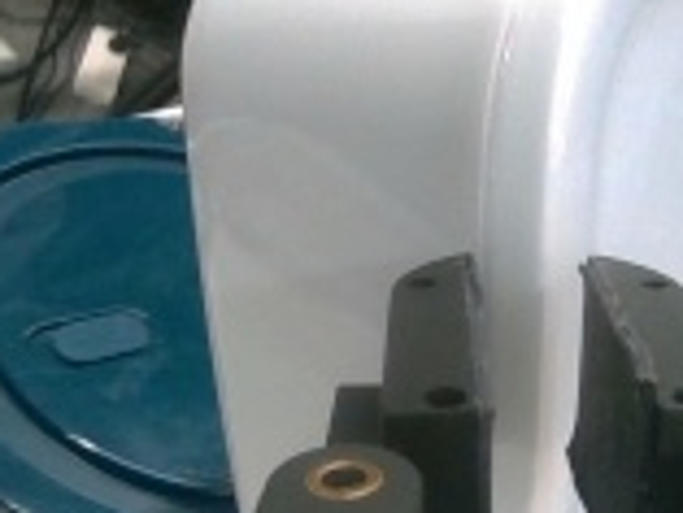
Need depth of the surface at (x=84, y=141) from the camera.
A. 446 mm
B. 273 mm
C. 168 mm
B. 273 mm
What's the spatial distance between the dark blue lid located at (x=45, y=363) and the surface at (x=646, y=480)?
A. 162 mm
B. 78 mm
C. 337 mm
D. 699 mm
A. 162 mm
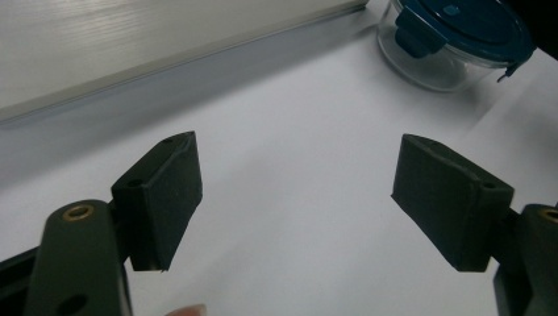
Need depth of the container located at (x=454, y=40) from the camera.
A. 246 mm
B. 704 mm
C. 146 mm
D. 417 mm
A. 246 mm
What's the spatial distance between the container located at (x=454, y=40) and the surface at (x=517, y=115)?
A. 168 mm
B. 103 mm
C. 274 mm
A. 168 mm
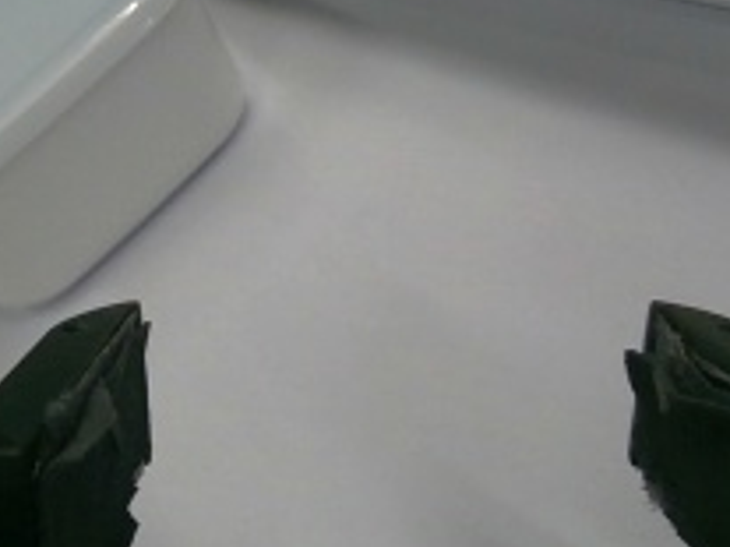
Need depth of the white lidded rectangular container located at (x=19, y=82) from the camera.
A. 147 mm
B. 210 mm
B. 210 mm
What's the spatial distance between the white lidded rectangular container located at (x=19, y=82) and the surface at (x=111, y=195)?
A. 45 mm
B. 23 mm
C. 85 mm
A. 45 mm
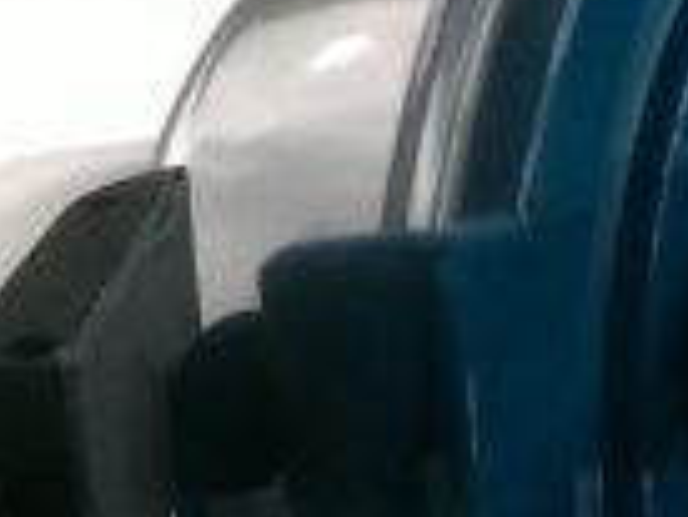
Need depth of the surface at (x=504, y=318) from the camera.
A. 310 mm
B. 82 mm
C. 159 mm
B. 82 mm
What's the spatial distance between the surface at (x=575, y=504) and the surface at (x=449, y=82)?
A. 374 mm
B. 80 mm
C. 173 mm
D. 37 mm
D. 37 mm
